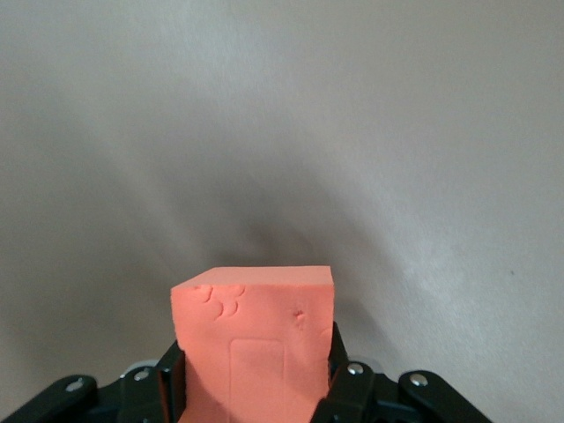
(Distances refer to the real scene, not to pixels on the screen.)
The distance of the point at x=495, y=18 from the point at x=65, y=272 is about 341 mm.
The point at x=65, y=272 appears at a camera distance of 253 mm.
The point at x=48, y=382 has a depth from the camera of 248 mm.
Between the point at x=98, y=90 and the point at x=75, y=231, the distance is 109 mm.
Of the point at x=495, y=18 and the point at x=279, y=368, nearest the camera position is the point at x=279, y=368.
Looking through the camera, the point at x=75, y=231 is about 254 mm away.
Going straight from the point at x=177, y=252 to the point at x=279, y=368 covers 136 mm.
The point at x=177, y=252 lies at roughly 237 mm from the camera.
